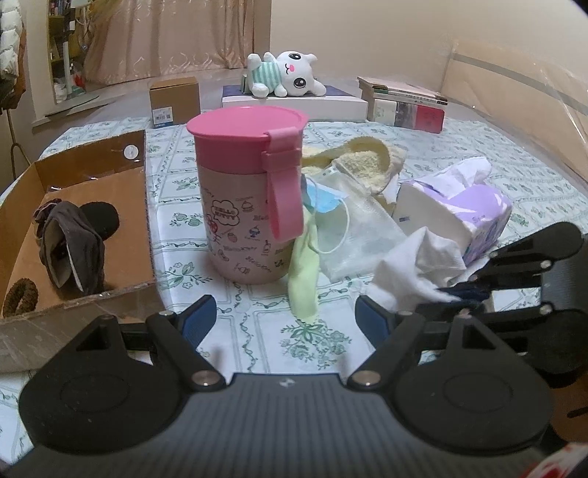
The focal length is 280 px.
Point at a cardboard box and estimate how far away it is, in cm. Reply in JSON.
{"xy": [174, 98], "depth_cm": 55.6}
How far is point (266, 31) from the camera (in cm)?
121.5
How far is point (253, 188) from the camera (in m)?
0.182
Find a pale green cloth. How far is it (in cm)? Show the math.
Position in the image: (303, 273)
Endpoints: (301, 320), (306, 208)
Span in pixels = √((306 − 301)² + (320 − 208)²) = 112 px
Actual span ≈ 9.1 cm
Distance from the camera = focal length × actual span ÷ span in pixels = 280 × 9.1 ÷ 112 = 22.8 cm
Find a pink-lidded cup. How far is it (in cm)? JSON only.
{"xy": [248, 148], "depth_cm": 16.3}
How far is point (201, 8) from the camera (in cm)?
147.1
